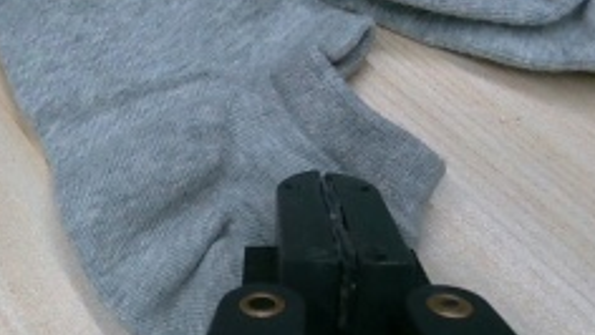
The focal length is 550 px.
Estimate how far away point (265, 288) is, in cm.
7.2
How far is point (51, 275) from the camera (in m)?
0.12
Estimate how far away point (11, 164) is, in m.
0.13
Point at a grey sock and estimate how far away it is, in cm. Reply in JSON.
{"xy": [175, 51], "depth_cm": 12.5}
